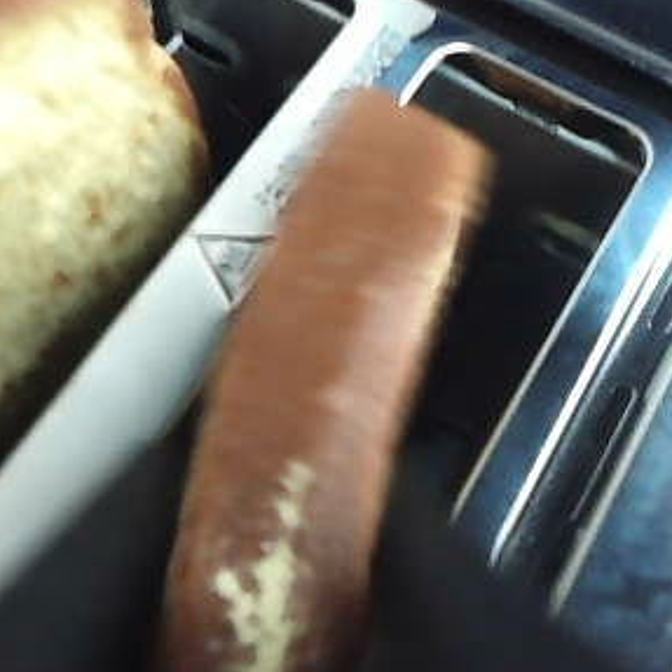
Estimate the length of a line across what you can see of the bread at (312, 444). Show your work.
Real span ≈ 1.7 cm
Edge pixels: (204, 413), (393, 467)
Apparent span = √((393 - 204)² + (467 - 413)²) = 197 px
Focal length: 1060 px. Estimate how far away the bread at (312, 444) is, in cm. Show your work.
Distance = focal length · real span / apparent span = 1060 · 1.7 / 197 = 9.1 cm
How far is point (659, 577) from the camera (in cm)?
13.5
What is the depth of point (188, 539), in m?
0.089
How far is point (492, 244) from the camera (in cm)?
17.9
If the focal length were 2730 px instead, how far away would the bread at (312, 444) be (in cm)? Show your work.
Distance = focal length · real span / apparent span = 2730 · 1.7 / 197 = 23.6 cm
